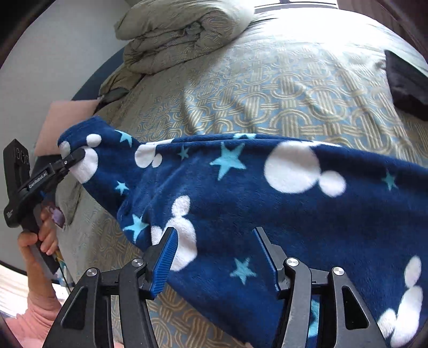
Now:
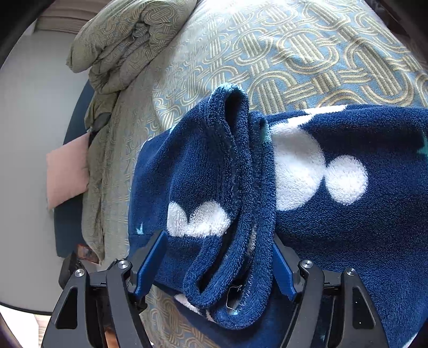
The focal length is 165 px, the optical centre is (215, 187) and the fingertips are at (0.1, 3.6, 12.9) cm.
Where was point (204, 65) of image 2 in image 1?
[243, 84]
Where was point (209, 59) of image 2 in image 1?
[249, 82]
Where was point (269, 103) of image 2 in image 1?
[288, 130]
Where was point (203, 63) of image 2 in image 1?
[243, 83]
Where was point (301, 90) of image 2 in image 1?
[313, 129]
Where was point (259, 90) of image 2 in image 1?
[283, 120]
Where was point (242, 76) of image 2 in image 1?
[273, 105]
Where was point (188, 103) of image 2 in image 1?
[219, 109]
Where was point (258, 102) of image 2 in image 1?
[280, 127]
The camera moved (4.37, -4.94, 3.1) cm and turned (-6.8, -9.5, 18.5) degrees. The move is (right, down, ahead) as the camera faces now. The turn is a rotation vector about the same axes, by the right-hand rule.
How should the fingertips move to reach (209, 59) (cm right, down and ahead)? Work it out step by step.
In image 1: (249, 82)
Lens distortion: large, but it mostly cancels out here
With the camera's turn undone = (249, 82) rotated by (6.8, 9.5, -18.5) degrees = (239, 37)
Parallax in x = 239 - 209 = 30 px
Pixels from centre = 239 - 215 = 24 px
Depth = (focal length * move right - pixels from centre * move ahead) / parallax = (165 * 4.37 - 24 * 3.1) / 30 = (721.05 - 74.4) / 30 = 646.65 / 30 = 21.6 cm
Right of the camera ≈ -1.1 cm
Down from the camera ≈ -21.7 cm
From the fingertips = (right, down, depth) - fingertips = (-1.1, -21.7, 21.6) - (0.1, 3.6, 12.9) = (-1.2, -25.3, 8.7) cm
If I closed now, would that point be between the fingertips? no
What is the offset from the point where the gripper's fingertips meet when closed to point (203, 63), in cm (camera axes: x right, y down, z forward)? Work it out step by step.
In image 1: (243, 83)
Lens distortion: large, but it mostly cancels out here
With the camera's turn undone = (243, 83) rotated by (6.8, 9.5, -18.5) degrees = (233, 41)
Parallax in x = 233 - 203 = 30 px
Pixels from centre = 233 - 215 = 18 px
Depth = (focal length * move right - pixels from centre * move ahead) / parallax = (165 * 4.37 - 18 * 3.1) / 30 = (721.05 - 55.8) / 30 = 665.25 / 30 = 22.2 cm
Right of the camera ≈ -2.1 cm
Down from the camera ≈ -21.2 cm
From the fingertips = (right, down, depth) - fingertips = (-2.1, -21.2, 22.2) - (0.1, 3.6, 12.9) = (-2.2, -24.8, 9.3) cm
If I closed now, would that point be between the fingertips? no
